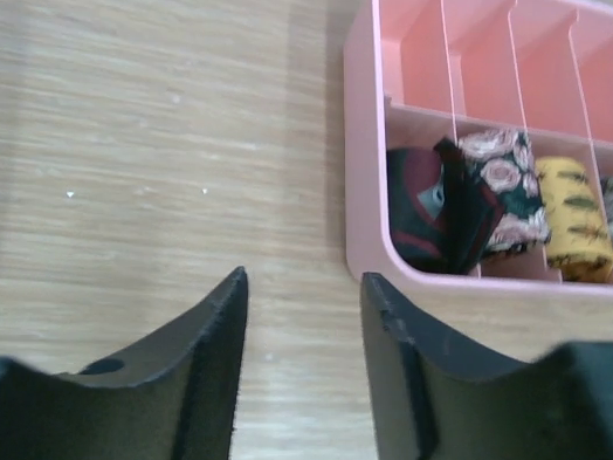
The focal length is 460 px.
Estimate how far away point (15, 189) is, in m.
0.28
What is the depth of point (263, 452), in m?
0.28
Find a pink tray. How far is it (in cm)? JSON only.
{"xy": [459, 49], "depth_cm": 40.5}
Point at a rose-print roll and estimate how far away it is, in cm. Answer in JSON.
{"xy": [497, 152], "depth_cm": 29.1}
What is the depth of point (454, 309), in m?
0.34
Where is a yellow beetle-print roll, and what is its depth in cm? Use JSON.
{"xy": [580, 251], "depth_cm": 29.1}
